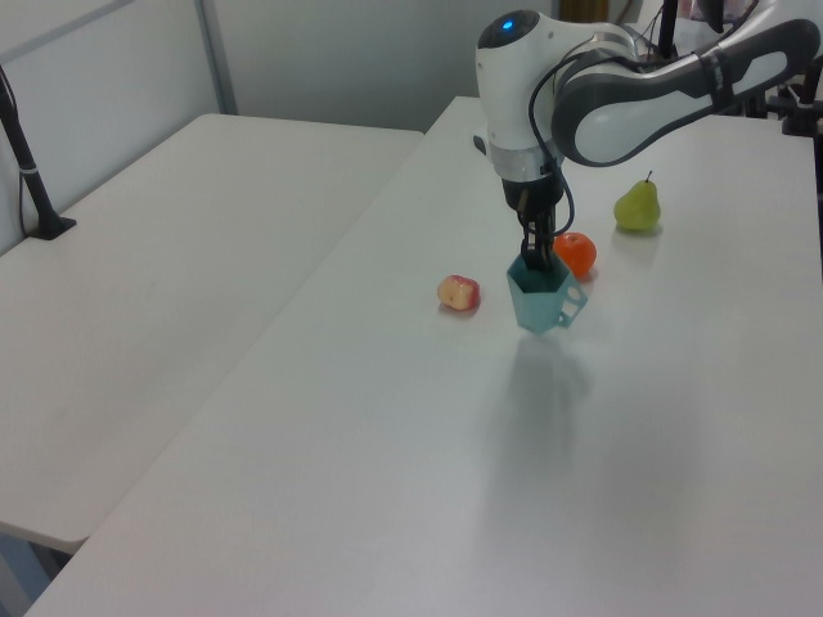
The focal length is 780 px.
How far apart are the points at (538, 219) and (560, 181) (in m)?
0.05
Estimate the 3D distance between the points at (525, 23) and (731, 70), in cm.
21.4
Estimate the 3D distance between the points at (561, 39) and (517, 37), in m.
0.05
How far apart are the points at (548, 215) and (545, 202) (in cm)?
3.8
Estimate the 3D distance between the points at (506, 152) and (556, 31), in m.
0.14
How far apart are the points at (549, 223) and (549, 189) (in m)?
0.06
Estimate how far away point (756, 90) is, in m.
0.77
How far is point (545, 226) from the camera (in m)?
1.01
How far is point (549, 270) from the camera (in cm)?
107.5
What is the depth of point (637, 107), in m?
0.77
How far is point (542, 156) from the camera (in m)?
0.91
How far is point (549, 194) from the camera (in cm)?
96.2
